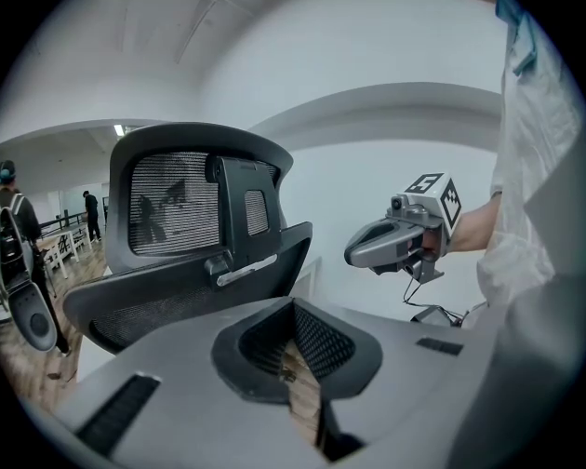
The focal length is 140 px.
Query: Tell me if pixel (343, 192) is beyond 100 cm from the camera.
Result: No
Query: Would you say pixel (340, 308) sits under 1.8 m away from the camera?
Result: Yes
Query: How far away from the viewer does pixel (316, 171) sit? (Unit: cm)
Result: Approximately 68.7 cm
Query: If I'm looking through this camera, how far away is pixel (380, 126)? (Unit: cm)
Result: Approximately 46.0 cm
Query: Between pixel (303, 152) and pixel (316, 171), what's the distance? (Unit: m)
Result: Approximately 0.144 m
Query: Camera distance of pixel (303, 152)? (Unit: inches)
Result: Approximately 27.8 in
